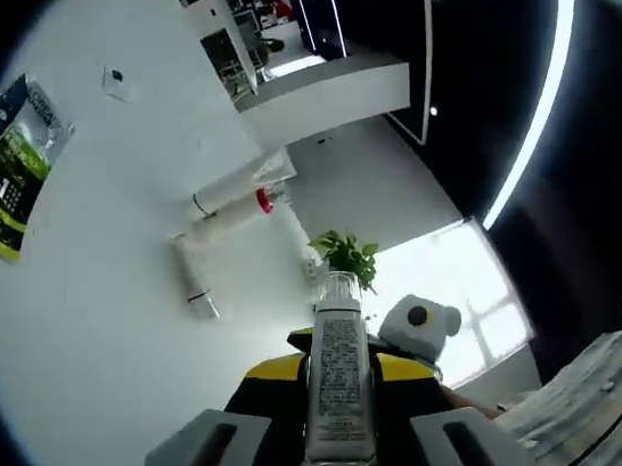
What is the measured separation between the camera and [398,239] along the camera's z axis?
104.64 inches

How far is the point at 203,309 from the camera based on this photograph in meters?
0.288

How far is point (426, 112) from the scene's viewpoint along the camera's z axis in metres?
2.546

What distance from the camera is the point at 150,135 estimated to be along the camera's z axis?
29.6 cm

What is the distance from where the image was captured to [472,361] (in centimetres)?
184.1

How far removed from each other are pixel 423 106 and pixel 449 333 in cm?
321.0

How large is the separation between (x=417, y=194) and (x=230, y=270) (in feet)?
9.511

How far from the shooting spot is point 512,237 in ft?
6.755

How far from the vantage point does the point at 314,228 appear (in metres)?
2.967

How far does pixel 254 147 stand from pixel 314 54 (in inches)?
204.09

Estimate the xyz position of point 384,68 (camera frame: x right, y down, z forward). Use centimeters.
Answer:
(78.1, -190.1, 220.4)

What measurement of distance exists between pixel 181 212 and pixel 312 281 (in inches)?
32.61

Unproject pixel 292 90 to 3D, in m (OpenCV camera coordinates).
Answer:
(-0.239, -1.553, 2.301)

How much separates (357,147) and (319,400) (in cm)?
363.2

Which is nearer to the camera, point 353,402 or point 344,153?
point 353,402

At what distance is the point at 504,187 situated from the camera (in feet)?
5.201

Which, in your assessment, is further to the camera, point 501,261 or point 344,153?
point 344,153

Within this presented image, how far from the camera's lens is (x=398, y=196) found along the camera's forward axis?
2894 millimetres

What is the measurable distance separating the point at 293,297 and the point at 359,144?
10.365 feet

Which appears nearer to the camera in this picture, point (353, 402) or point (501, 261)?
point (353, 402)

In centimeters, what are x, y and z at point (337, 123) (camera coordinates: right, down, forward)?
(30.5, -136.0, 276.3)

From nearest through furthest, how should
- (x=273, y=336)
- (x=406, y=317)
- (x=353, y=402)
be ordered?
(x=353, y=402) < (x=406, y=317) < (x=273, y=336)

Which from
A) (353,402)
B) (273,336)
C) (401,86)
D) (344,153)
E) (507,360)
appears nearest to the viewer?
(353,402)
